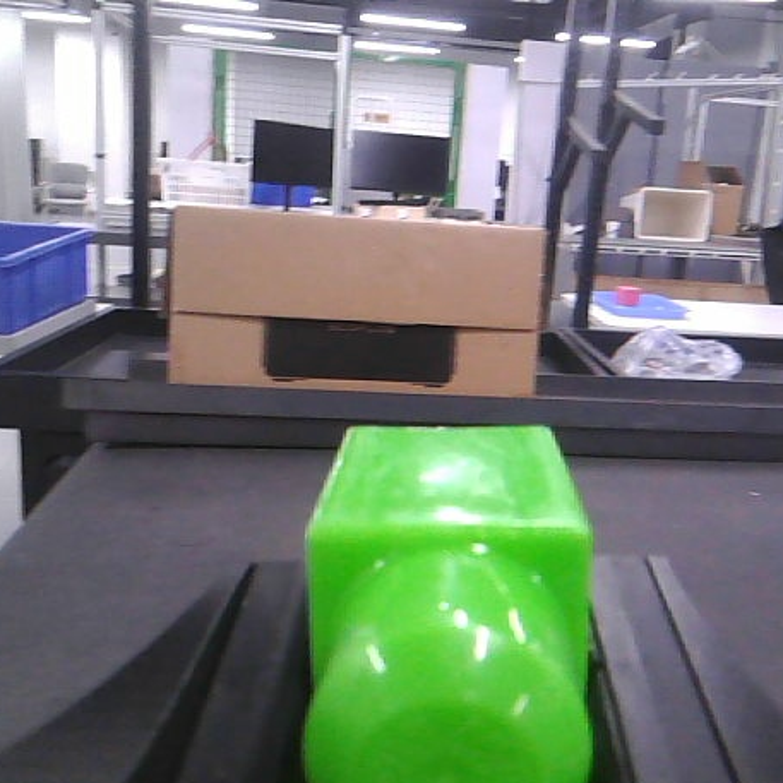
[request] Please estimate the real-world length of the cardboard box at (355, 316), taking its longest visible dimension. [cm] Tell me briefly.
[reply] Roughly 43.4 cm.
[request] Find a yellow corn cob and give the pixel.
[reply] I don't see a yellow corn cob.
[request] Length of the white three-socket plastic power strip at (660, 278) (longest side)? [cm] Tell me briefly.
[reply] I can't find the white three-socket plastic power strip in this picture.
